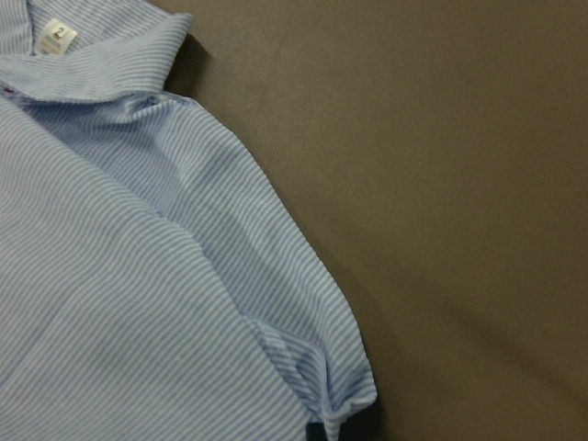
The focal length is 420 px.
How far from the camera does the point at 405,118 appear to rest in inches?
7.48

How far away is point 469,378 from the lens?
154 mm

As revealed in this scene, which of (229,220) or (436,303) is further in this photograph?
(229,220)

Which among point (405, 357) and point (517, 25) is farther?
point (517, 25)

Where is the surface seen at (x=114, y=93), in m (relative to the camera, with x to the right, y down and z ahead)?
(-0.088, -0.061, 0.206)

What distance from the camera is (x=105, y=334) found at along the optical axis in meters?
0.171

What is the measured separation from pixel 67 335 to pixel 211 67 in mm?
144

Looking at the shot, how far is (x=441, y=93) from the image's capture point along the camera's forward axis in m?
0.190

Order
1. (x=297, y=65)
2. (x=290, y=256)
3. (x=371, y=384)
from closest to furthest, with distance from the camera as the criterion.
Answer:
(x=371, y=384) → (x=290, y=256) → (x=297, y=65)

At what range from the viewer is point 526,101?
181 mm

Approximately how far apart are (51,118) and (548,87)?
244mm

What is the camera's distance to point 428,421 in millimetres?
153

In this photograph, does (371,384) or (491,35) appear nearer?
(371,384)

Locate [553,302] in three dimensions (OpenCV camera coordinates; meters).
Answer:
(0.095, 0.031, 0.156)

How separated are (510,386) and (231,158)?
14.4 centimetres

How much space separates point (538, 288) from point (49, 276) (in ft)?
0.656

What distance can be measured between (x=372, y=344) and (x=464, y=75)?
0.125m

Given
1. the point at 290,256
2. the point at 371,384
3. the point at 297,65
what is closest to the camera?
the point at 371,384

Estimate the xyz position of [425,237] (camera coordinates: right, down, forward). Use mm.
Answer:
(53, 7, 172)

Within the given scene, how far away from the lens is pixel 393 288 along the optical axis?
0.169 meters

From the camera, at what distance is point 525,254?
163 millimetres

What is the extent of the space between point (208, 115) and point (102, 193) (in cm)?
6.0

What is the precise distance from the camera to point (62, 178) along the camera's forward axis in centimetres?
19.2
